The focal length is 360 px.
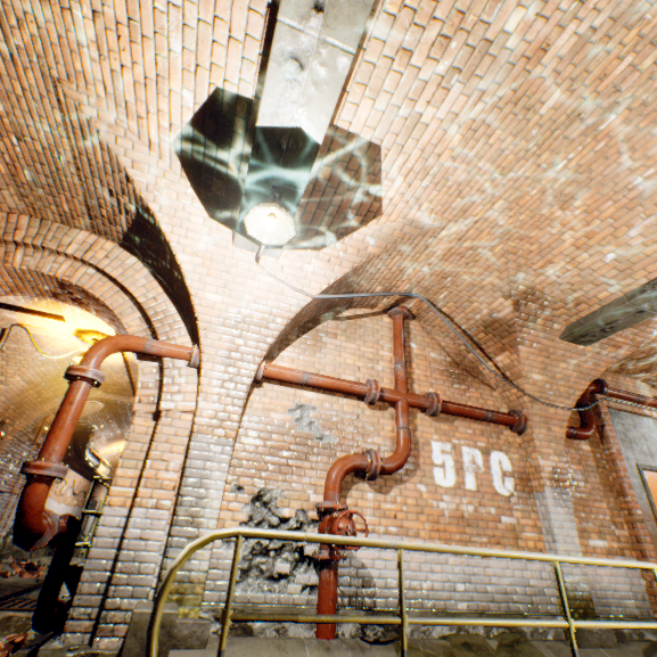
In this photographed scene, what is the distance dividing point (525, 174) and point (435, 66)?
1.61m

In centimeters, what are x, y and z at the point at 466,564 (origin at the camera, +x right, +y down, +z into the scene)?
(176, 302, 459)

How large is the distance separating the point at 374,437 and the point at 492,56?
4225 mm

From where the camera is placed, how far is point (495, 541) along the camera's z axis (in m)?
4.88

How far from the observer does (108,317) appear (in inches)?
194

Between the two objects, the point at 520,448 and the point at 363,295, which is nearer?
the point at 363,295

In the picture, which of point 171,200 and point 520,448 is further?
point 520,448

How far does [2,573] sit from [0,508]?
5.30 feet

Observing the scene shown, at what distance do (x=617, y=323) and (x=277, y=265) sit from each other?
15.9ft

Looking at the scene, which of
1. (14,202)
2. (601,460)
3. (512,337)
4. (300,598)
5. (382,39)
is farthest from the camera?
(601,460)

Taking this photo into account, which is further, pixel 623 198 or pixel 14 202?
pixel 14 202

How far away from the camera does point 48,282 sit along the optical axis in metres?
4.72

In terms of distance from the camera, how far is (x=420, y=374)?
19.0 ft

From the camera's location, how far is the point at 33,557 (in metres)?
12.4

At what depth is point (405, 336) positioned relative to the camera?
6065mm

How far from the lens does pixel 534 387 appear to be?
5.78m

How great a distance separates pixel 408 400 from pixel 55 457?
422 cm

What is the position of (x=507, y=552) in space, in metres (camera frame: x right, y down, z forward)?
(1.22, 1.53, 2.45)

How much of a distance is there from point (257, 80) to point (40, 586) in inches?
528

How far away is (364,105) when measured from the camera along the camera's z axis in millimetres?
3121

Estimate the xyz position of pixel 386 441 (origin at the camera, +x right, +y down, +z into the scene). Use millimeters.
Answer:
(803, 1570, 5027)

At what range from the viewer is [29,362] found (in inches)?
301

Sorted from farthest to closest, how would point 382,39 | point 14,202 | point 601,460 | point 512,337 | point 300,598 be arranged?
1. point 601,460
2. point 512,337
3. point 14,202
4. point 300,598
5. point 382,39
